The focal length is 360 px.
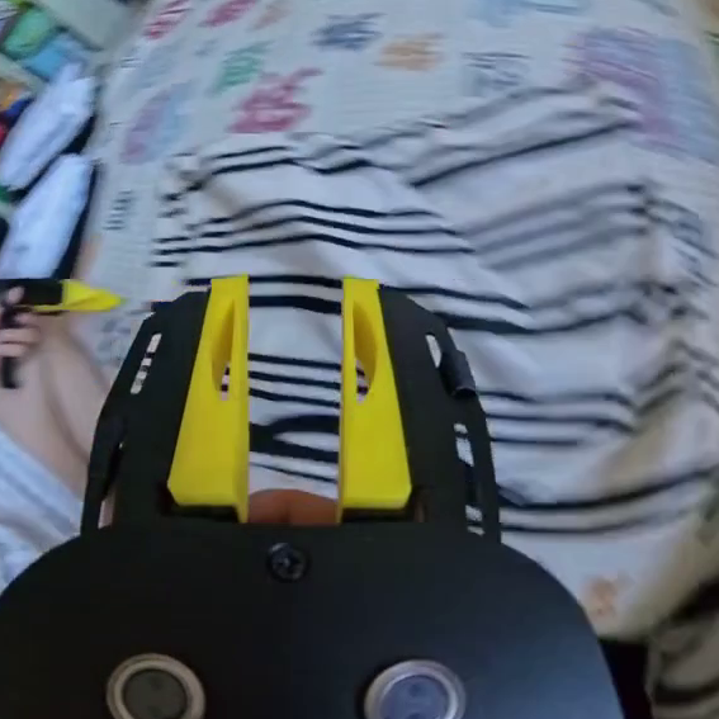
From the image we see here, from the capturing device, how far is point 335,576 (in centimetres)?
5.1

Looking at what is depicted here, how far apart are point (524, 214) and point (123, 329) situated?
1.709 feet

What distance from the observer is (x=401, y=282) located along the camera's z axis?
0.319m

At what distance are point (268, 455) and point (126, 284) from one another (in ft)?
1.146

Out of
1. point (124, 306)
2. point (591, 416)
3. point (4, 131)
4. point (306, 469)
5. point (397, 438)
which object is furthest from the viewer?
point (4, 131)

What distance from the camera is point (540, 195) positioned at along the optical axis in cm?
28.5

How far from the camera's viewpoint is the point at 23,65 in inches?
45.19

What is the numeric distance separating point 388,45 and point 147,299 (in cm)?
47.9

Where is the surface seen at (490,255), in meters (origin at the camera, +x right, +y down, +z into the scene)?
(0.117, -0.087, 0.298)

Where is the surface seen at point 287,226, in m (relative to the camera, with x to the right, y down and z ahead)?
(-0.076, -0.143, 0.360)

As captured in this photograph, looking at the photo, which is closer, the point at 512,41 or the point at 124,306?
the point at 512,41

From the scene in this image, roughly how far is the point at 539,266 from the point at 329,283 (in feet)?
0.641

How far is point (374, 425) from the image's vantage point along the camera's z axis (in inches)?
3.04

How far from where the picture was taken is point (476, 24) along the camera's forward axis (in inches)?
12.06

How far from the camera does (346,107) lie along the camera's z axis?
355 millimetres

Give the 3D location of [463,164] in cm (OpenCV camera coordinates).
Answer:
(10.8, -18.3, 30.9)

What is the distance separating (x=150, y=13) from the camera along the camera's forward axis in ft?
1.978

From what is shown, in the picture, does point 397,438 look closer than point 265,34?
Yes

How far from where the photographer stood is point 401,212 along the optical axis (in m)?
0.325

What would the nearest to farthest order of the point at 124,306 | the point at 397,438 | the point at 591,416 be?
the point at 397,438, the point at 591,416, the point at 124,306

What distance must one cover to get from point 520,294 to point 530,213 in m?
0.076

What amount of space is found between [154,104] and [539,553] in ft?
2.941

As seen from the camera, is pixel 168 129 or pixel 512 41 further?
pixel 168 129
